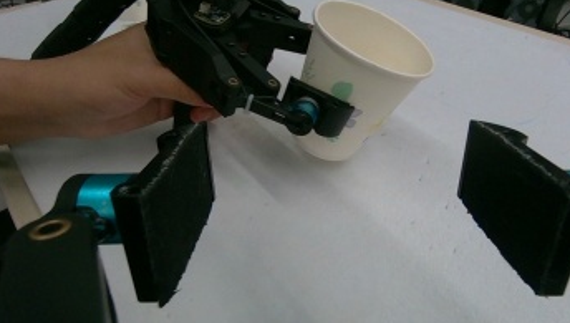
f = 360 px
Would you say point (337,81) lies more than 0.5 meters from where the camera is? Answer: No
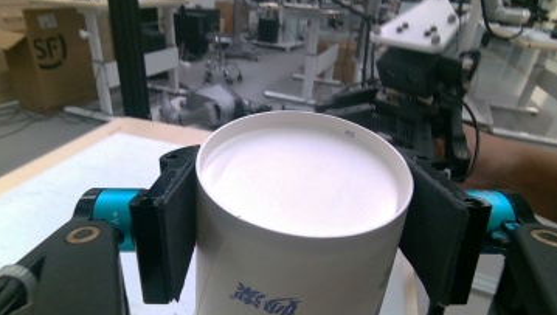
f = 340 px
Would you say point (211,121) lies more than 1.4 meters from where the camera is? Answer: Yes
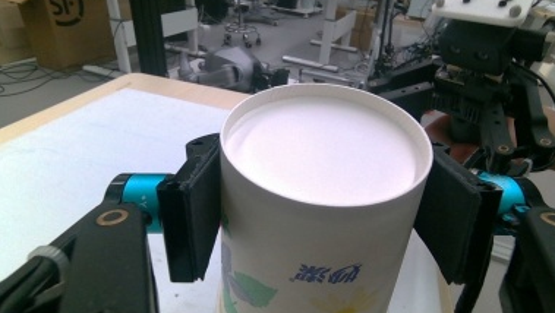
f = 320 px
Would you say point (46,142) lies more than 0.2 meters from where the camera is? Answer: Yes
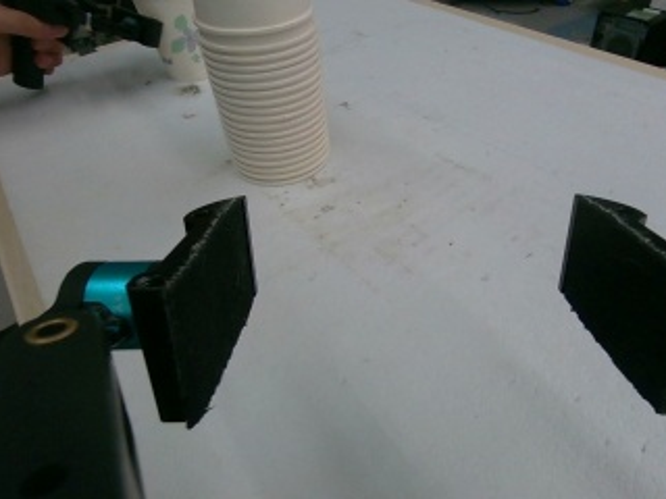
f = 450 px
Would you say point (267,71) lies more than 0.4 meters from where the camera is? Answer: No
